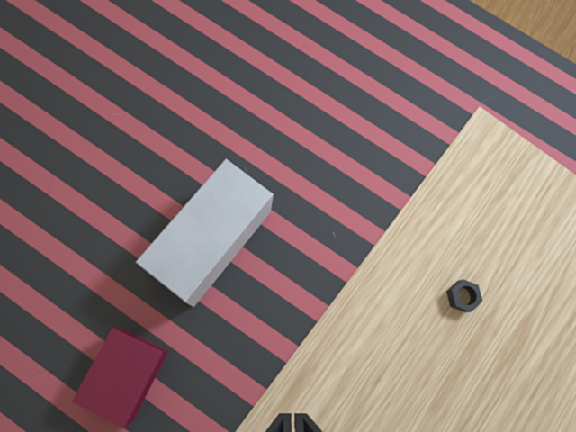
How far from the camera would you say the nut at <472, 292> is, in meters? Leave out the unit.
0.263
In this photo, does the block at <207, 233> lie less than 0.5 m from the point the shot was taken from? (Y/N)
Y.
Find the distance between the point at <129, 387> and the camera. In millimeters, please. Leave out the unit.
225
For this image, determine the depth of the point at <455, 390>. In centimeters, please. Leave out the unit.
25.2
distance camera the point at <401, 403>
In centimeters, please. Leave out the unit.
24.9
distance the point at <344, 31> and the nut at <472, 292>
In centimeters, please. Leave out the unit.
18.6
